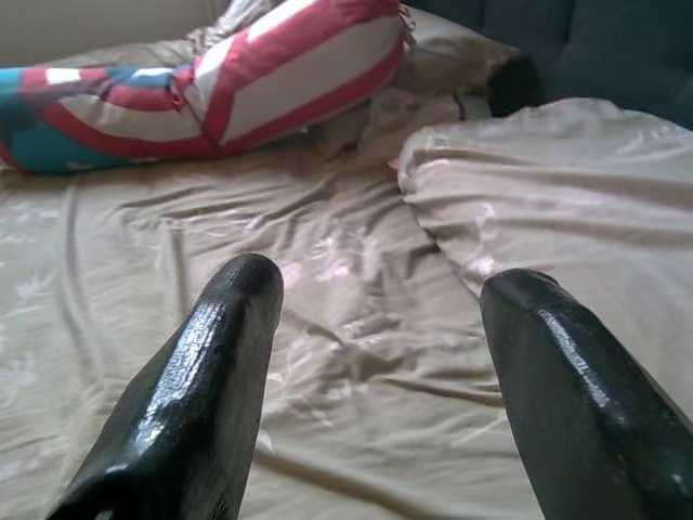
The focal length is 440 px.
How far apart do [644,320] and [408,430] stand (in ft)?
0.713

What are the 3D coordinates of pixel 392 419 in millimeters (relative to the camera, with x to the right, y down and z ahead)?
(42, 150, 409)

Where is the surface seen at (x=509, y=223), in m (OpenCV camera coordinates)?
(0.180, -0.041, 0.482)

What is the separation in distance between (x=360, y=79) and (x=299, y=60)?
113 mm

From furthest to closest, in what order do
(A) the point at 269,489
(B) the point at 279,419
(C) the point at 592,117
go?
1. (C) the point at 592,117
2. (B) the point at 279,419
3. (A) the point at 269,489

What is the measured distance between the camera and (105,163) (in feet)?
2.917

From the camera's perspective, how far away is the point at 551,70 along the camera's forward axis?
86.1 centimetres

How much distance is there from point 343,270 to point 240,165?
0.410m

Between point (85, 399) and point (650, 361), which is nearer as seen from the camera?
point (650, 361)

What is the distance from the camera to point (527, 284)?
0.298ft

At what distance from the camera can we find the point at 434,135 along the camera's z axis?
2.266ft

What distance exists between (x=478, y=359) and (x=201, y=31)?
1092 millimetres

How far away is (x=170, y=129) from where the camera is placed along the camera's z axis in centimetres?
85.3

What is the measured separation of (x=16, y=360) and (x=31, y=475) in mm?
170

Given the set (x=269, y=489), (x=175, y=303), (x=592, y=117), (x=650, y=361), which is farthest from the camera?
(x=592, y=117)

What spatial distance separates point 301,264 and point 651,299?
1.360ft

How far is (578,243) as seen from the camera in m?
0.425

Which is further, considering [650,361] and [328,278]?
[328,278]

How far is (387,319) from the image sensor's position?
0.515 meters

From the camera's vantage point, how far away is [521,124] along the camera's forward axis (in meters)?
0.685

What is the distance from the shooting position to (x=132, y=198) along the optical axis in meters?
0.805

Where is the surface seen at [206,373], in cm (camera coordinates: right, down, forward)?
(-2.0, 1.6, 6.1)

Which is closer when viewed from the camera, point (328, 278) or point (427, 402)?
point (427, 402)
